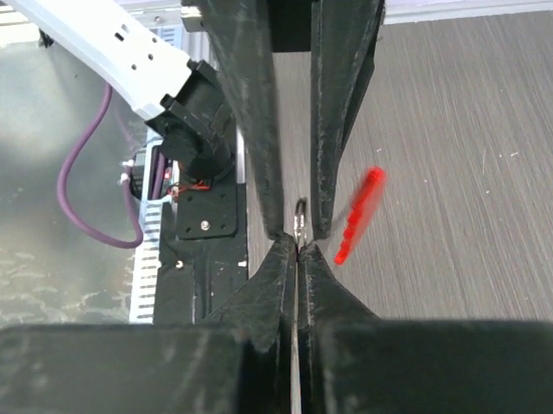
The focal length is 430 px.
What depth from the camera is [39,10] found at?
357 mm

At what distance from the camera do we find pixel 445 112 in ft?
1.800

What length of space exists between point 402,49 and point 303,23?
19.78 inches

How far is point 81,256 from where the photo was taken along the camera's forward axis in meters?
0.510

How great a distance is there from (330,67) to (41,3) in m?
0.331

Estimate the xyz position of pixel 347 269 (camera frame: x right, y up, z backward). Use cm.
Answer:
(7.8, -6.9, -47.3)

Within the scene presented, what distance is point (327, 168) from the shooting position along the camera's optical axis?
13.4 cm

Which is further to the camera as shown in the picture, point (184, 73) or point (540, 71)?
point (540, 71)

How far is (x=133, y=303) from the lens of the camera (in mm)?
480

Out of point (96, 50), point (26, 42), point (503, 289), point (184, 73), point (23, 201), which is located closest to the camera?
point (96, 50)

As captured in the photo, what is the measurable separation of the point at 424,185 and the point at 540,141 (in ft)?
0.538

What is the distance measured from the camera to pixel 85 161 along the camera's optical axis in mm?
570

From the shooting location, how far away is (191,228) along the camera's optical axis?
50.5 centimetres

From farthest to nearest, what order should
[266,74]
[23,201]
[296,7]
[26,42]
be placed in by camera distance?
1. [26,42]
2. [23,201]
3. [296,7]
4. [266,74]

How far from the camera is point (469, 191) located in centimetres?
49.7

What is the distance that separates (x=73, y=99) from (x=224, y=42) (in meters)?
0.574

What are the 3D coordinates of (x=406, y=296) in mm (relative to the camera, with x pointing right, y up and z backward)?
(138, -95, -452)

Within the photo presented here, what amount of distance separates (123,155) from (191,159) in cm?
15.9

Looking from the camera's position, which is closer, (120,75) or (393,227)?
(120,75)

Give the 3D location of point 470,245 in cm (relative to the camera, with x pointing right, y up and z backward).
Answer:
(21.6, -4.3, -46.9)

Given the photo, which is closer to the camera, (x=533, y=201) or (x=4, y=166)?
(x=533, y=201)

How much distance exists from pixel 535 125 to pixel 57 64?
67.0 cm

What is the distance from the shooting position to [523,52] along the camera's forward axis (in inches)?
22.83
